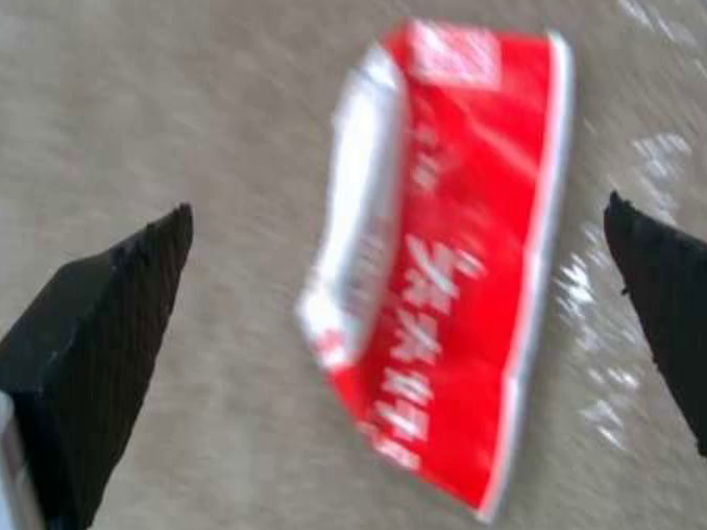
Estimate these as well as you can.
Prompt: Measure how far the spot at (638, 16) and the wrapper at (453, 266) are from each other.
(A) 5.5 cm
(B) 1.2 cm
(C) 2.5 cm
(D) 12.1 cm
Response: D

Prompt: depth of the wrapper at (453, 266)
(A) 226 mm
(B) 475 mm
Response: A

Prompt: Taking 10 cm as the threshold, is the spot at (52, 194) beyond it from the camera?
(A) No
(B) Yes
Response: B

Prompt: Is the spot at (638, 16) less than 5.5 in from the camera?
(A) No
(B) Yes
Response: A

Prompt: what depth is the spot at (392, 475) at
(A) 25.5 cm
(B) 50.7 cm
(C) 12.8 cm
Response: A

